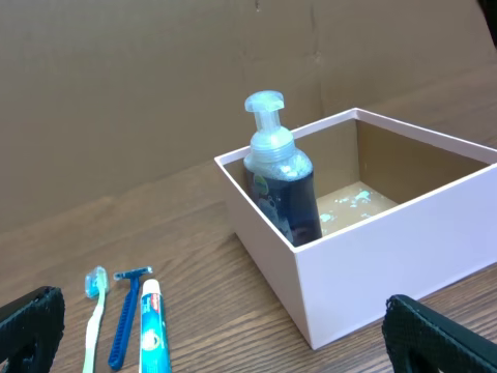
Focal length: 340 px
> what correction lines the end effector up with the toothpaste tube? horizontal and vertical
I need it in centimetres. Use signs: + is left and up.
(5.6, -17.0)
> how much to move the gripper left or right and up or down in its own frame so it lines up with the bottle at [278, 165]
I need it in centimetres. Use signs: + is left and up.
(-4.7, -3.9)
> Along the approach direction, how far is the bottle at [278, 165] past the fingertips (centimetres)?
20.0
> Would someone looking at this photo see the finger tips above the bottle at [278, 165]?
no
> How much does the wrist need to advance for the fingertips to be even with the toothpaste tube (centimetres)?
11.1
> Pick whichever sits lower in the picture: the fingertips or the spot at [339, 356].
the spot at [339, 356]
